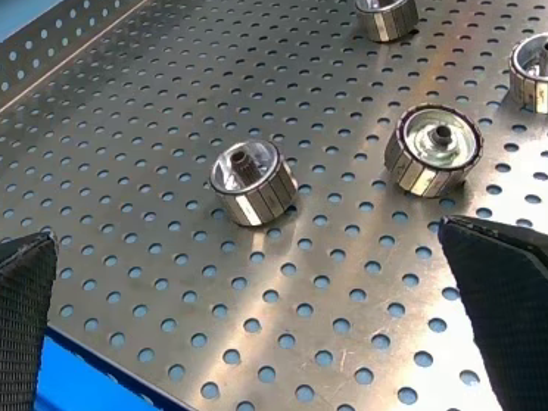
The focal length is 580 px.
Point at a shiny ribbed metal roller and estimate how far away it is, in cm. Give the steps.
Location: (252, 176)
Opposite edges: (221, 201), (285, 162)
Apparent span = √((285 − 221)² + (201 − 162)²) = 75 px
True span ≈ 3.6 cm
Distance = focal length × true span ÷ apparent span = 580 × 3.6 ÷ 75 = 27.8 cm
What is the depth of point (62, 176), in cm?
34.4
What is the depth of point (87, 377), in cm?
17.0
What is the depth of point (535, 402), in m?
0.078
